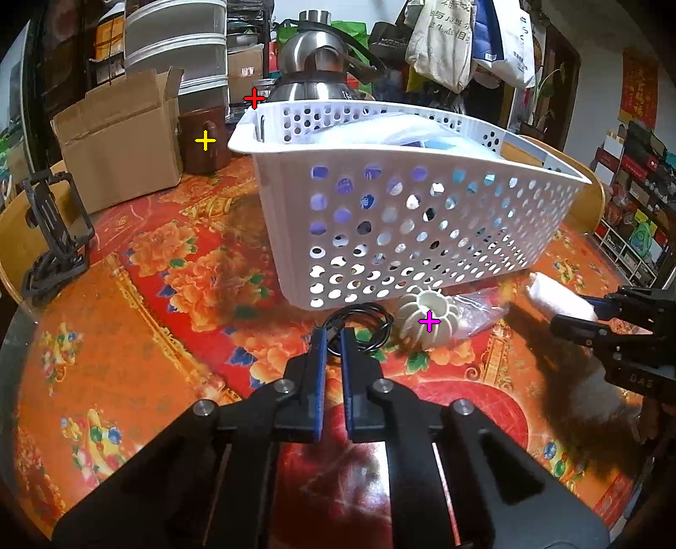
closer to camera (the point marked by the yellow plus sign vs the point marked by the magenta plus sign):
The point marked by the magenta plus sign.
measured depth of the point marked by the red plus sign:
465 millimetres.
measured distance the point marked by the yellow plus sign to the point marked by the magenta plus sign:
406 millimetres.
